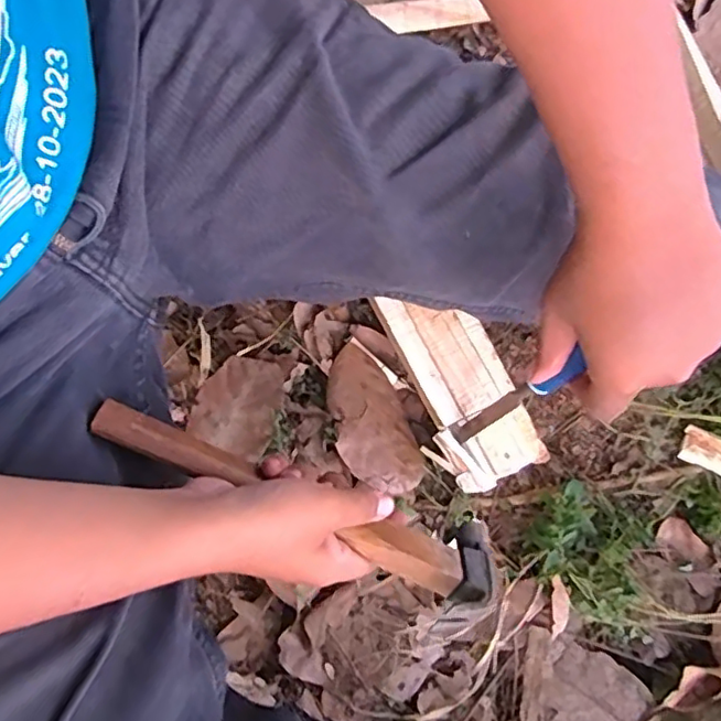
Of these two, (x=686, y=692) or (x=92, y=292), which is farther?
(x=686, y=692)

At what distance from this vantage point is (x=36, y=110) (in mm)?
283

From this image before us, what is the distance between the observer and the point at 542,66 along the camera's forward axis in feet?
0.914

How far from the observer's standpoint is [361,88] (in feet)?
1.334

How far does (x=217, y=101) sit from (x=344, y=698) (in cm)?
47.8

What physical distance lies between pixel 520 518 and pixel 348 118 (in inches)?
15.10

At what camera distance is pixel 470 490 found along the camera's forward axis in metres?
0.582

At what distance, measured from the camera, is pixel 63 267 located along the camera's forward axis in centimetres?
34.9

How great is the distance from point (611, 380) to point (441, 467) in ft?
0.886

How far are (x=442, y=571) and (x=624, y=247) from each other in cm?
23.5

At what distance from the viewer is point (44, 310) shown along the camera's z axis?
353 mm

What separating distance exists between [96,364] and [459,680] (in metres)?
0.402

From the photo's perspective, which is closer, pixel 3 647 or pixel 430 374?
pixel 3 647

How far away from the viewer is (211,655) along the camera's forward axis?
41.5cm

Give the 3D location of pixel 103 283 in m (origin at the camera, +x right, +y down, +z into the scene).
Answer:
(-0.141, -0.042, 0.363)

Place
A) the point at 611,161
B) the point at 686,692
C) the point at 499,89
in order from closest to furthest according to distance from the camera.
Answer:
1. the point at 611,161
2. the point at 499,89
3. the point at 686,692

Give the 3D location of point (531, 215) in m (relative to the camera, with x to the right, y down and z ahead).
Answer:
(0.115, -0.097, 0.443)

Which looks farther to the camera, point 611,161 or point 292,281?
point 292,281

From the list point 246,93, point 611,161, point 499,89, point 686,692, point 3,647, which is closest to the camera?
point 611,161

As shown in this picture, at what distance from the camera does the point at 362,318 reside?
2.060 ft

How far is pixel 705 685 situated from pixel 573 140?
474 mm

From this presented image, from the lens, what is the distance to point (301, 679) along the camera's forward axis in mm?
558

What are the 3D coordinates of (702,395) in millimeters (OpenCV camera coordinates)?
(314, 32, 607)
